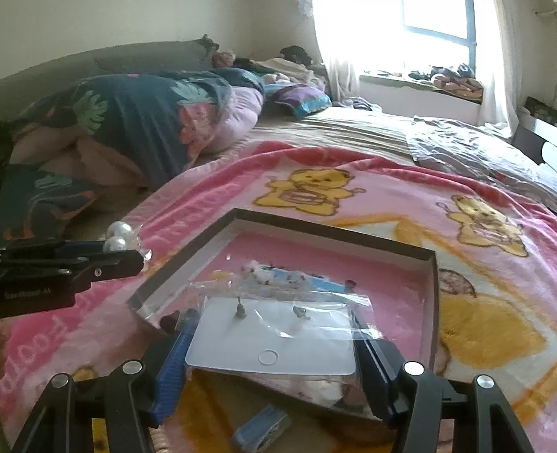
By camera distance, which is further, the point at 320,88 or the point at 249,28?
the point at 249,28

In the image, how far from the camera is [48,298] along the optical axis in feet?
0.301

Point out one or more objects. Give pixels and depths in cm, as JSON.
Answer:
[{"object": "white earring card", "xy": [275, 341], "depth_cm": 9.4}, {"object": "box", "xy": [336, 230], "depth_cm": 35.5}, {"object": "blue clip", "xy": [260, 432], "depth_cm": 14.9}]

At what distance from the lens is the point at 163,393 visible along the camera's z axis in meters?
0.062

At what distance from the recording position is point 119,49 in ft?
3.775

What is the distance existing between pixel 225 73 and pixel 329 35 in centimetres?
184.1

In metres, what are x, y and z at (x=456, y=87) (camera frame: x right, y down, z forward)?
(1.762, -1.423, 1.934)

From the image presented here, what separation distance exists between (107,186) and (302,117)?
982 millimetres

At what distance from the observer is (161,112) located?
498 mm

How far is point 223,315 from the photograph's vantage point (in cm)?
10.3

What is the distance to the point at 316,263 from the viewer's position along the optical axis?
13.63 inches

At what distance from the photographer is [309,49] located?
230.0 cm

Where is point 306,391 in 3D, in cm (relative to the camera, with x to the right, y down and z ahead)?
(2.3, 12.7, 17.7)

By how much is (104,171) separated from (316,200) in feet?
1.597

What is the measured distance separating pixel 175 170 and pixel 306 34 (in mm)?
2560

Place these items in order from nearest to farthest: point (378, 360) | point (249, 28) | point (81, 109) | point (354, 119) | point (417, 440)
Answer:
point (417, 440) → point (378, 360) → point (81, 109) → point (354, 119) → point (249, 28)

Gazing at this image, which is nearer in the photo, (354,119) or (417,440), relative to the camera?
(417,440)

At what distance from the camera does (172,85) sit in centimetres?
53.9
